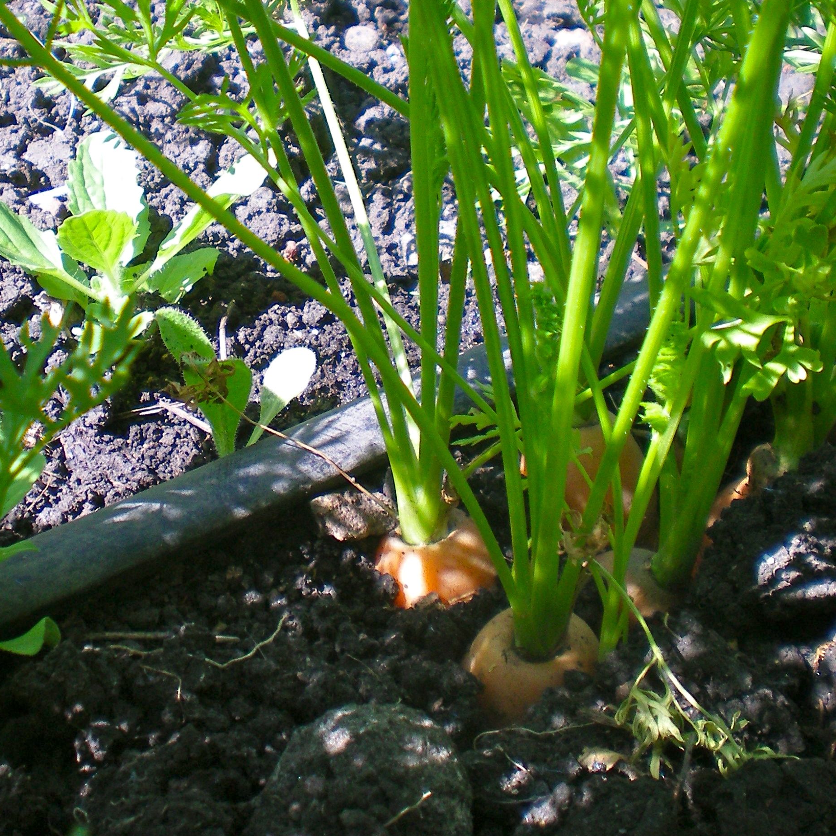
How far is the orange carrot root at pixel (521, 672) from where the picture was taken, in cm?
Roughly 32.1 centimeters
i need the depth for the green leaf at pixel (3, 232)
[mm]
Roughly 407 millimeters
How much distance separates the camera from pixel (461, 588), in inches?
Roughly 14.0 inches
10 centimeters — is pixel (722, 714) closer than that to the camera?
No
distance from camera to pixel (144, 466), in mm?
Roughly 403 millimeters
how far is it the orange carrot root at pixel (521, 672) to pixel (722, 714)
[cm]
Roughly 4.8 centimeters
